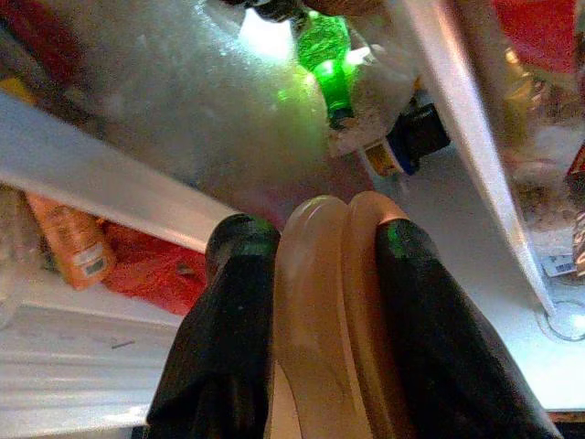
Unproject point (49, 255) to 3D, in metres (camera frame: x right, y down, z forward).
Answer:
(-0.206, 0.031, 0.311)

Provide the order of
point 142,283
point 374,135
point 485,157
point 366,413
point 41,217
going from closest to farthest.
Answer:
point 366,413, point 485,157, point 41,217, point 142,283, point 374,135

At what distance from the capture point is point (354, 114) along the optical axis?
1.393 feet

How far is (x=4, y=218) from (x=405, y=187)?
49.3 centimetres

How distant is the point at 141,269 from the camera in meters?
0.363

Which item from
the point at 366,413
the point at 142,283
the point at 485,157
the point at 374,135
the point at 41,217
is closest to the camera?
the point at 366,413

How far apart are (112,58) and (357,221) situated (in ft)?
1.033

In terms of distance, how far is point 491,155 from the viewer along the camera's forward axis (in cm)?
13.7

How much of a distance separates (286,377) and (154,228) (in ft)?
0.449

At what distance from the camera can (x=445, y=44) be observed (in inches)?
3.63

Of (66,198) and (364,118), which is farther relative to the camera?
(364,118)

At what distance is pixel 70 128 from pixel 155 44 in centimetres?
20.7

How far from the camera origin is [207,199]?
8.58 inches

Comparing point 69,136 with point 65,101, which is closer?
point 69,136

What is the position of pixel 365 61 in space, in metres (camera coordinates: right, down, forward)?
(0.082, -0.182, 0.427)

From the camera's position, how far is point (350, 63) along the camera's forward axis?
42.6 centimetres

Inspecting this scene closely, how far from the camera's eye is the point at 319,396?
2.66 inches

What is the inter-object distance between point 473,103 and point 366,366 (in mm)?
89

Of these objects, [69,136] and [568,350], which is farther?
[568,350]

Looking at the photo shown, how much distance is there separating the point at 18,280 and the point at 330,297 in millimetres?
337

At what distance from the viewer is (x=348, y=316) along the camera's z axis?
6.8 cm

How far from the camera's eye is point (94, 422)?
0.580 metres

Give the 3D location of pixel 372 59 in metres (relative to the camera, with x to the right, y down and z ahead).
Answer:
(0.090, -0.184, 0.427)
